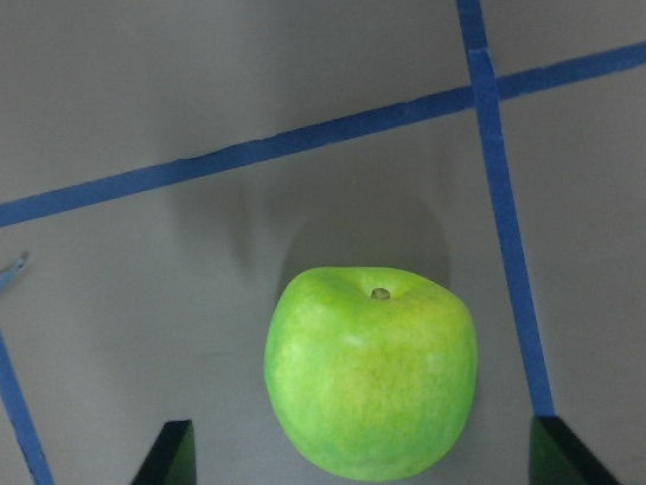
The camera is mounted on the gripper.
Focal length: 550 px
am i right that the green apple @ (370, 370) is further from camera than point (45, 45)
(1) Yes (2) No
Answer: (2) No
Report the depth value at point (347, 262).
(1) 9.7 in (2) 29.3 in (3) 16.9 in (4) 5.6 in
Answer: (1) 9.7 in
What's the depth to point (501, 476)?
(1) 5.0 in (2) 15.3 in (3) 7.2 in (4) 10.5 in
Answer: (4) 10.5 in
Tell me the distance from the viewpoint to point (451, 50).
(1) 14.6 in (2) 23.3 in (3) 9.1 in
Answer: (3) 9.1 in
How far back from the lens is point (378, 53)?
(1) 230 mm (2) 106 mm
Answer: (1) 230 mm
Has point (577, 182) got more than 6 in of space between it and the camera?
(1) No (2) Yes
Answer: (2) Yes
